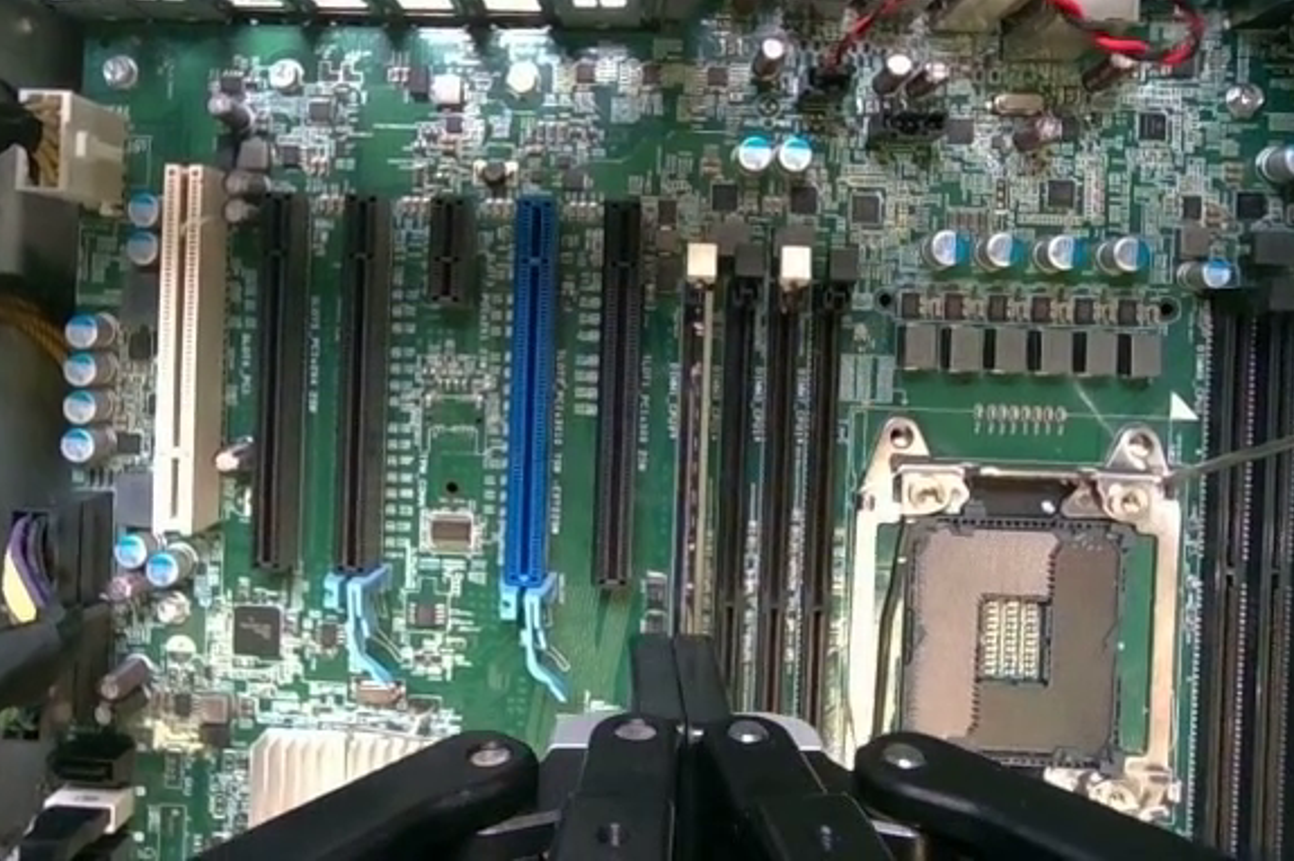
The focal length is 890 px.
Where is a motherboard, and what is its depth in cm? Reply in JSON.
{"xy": [510, 352], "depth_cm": 21.6}
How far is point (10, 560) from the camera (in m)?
0.187
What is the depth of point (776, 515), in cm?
21.2
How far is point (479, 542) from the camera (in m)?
0.216
